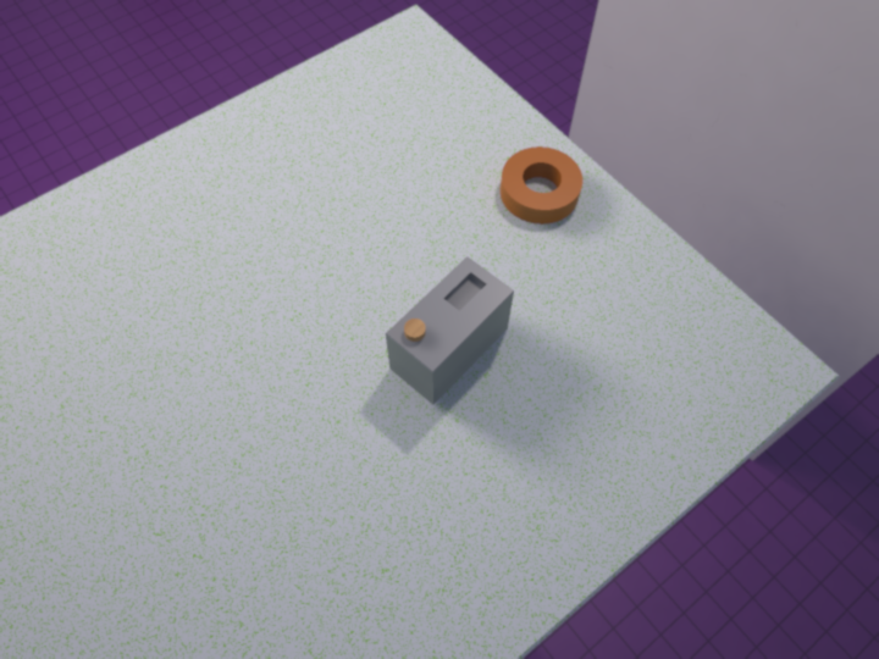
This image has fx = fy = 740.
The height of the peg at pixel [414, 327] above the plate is 0.6cm.
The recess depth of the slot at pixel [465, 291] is 0.6cm.
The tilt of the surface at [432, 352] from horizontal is 0°.
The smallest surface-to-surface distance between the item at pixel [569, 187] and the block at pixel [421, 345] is 8.7cm.
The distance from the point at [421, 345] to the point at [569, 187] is 20.4cm.
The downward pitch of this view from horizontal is 61°.
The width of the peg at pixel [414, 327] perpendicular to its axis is 1.4cm.
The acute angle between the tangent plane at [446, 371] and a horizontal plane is 90°.
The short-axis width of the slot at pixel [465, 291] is 1.5cm.
